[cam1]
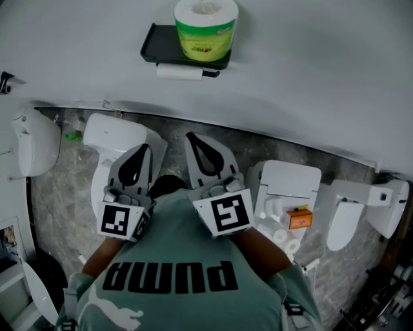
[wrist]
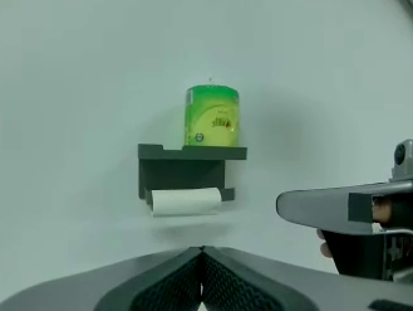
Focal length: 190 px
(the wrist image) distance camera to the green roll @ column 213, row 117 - 27.7 cm
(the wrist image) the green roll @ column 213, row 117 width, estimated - 8.6 cm
